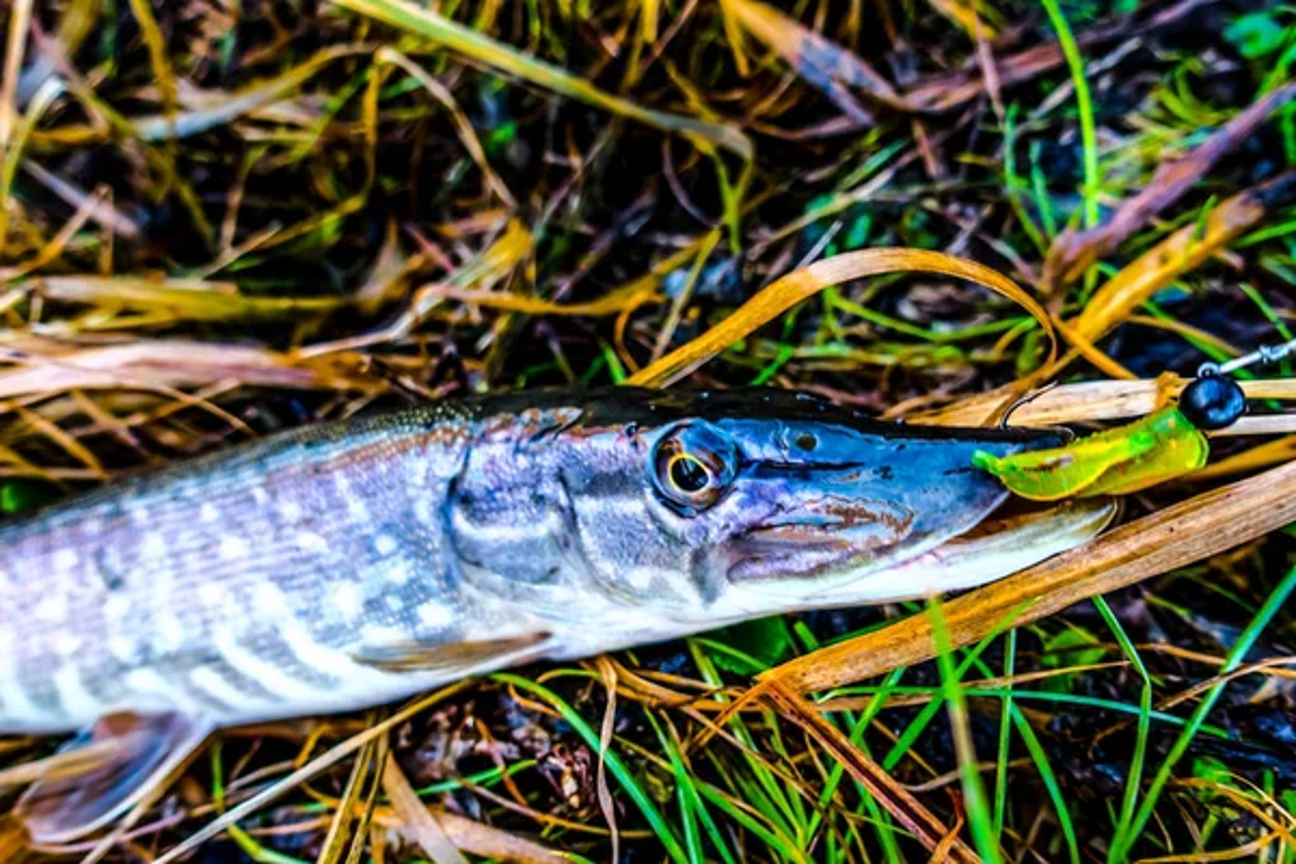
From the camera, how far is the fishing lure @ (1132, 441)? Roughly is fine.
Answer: Roughly 0.23 m.
